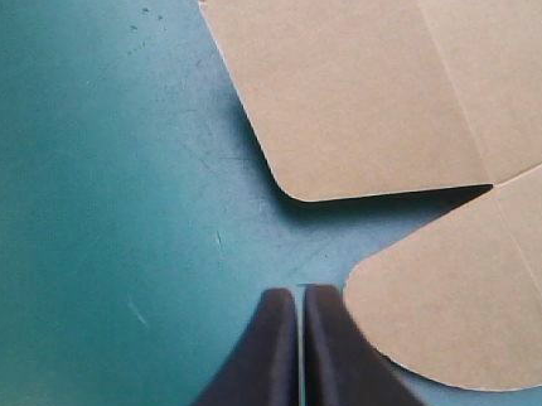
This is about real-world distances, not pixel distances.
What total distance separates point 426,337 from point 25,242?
0.691 feet

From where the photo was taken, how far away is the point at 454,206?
33.2 centimetres

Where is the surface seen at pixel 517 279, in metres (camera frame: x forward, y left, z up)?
(0.284, -0.112, -0.035)

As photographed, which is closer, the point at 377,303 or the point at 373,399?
the point at 373,399

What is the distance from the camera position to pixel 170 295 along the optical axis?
32.7 cm

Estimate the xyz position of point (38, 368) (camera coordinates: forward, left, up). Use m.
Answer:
(0.319, 0.114, -0.081)

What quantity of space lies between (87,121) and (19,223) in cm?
6.6

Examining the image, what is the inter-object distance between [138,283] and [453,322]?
0.159 m

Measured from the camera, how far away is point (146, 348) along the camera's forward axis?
12.60 inches

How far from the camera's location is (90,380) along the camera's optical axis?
0.317m

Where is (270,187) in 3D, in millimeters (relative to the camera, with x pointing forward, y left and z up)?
(342, 0, 9)

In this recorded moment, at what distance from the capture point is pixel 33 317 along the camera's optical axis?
326mm

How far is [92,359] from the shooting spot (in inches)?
12.59

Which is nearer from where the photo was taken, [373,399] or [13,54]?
[373,399]

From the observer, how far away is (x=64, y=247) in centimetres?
33.5

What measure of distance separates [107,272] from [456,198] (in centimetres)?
18.9

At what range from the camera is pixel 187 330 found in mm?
322

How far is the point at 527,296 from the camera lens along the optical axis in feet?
0.932

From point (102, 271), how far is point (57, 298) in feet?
0.083

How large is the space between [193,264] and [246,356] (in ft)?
0.795

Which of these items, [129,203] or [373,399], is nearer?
[373,399]
